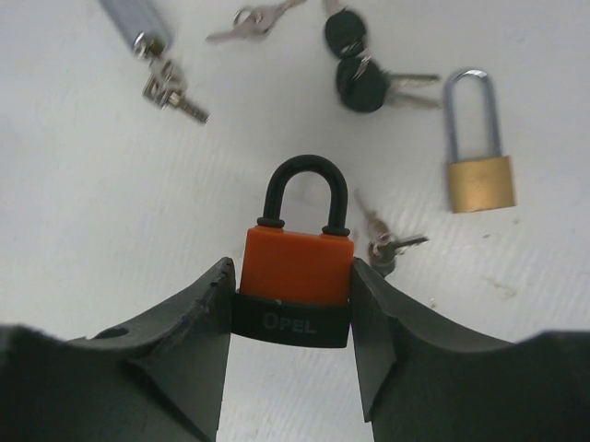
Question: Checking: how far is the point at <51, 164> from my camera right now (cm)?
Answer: 21.8 centimetres

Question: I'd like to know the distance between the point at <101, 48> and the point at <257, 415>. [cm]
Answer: 23.8 centimetres

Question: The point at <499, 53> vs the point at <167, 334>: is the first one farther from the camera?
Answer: yes

